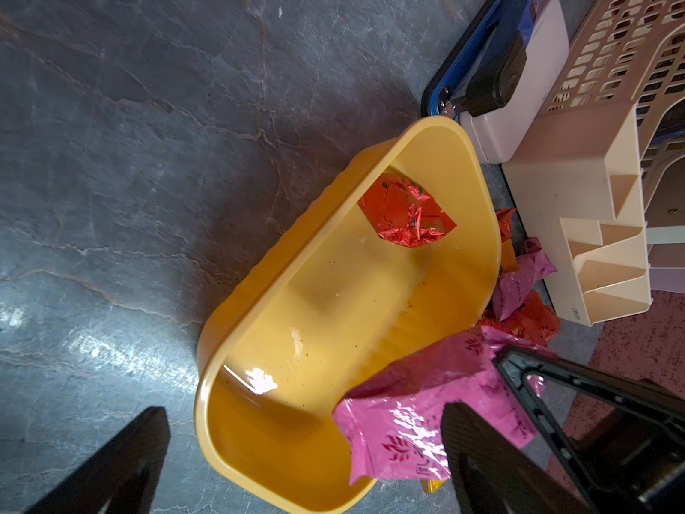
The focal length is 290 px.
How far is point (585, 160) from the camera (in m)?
0.269
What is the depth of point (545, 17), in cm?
28.4
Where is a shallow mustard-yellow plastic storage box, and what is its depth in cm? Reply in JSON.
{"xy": [344, 300], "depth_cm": 24.7}
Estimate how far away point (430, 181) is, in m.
0.242
